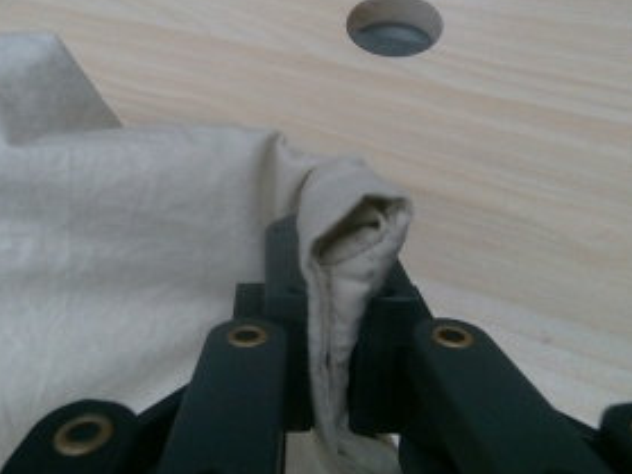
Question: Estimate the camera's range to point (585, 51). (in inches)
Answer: Close to 9.8 in.

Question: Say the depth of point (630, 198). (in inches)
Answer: Depth: 8.2 in.

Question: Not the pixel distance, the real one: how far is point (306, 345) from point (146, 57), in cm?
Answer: 23.1 cm or so.

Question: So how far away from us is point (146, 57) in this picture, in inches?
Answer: Maybe 10.1 in.

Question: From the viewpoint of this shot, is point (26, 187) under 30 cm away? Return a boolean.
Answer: True

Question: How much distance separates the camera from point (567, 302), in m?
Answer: Estimated at 0.189 m.

